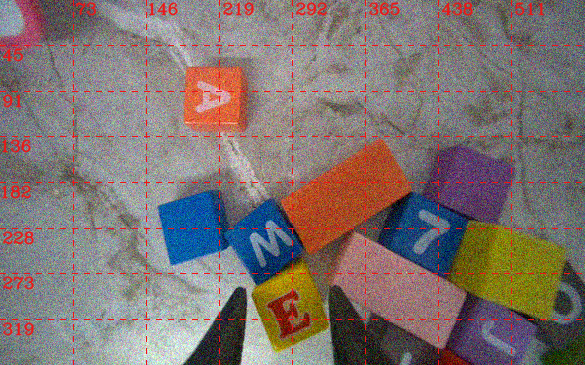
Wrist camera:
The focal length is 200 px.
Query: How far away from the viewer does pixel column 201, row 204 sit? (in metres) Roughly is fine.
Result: 0.10
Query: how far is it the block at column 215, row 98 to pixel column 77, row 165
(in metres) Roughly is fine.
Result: 0.10
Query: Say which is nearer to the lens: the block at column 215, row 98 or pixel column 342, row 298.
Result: pixel column 342, row 298
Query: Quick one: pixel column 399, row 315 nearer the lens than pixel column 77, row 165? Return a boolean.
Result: true
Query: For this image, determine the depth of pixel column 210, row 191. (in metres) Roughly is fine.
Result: 0.11
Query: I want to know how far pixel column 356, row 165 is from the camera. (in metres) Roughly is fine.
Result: 0.10
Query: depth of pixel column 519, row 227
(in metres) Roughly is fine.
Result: 0.11
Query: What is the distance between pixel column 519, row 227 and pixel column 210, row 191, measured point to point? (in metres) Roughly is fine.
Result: 0.17
